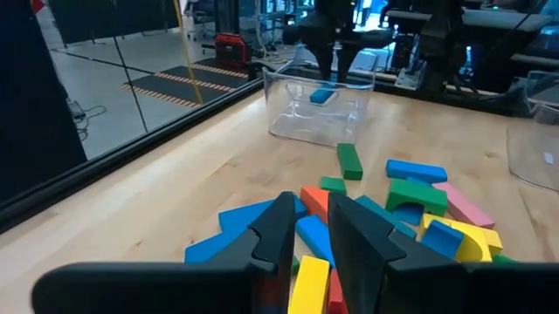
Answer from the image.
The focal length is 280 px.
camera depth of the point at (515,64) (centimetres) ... 83.7
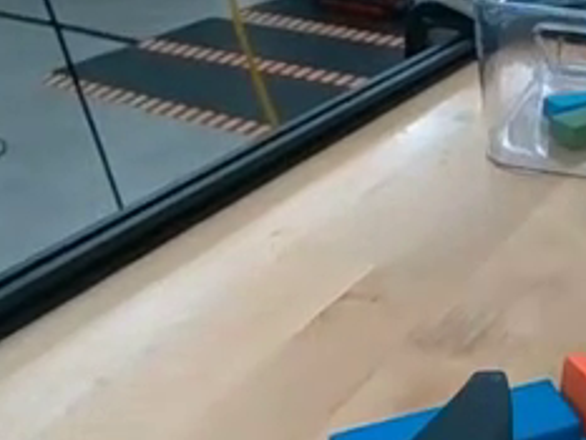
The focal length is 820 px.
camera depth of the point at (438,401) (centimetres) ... 32.2
